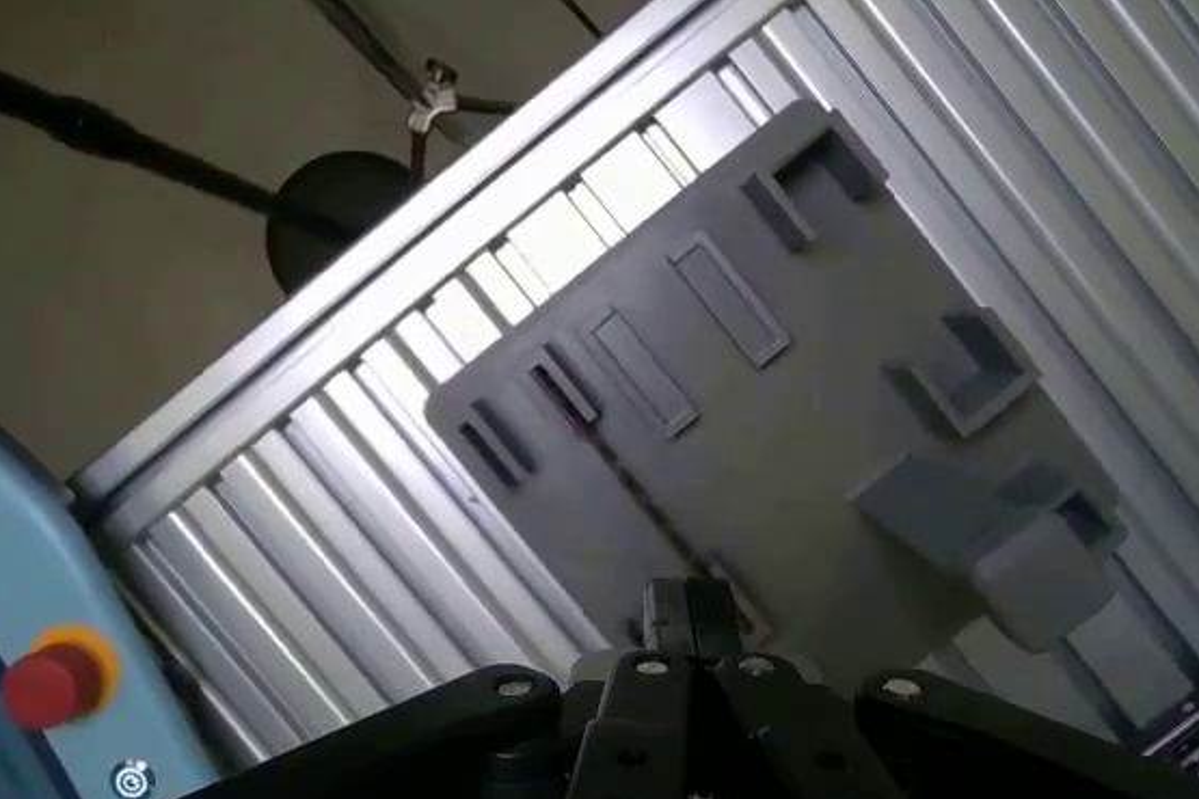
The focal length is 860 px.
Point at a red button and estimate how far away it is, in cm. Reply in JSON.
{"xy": [52, 687], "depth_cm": 30.8}
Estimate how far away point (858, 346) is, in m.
0.350
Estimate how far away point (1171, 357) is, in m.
0.353
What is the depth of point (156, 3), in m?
1.126
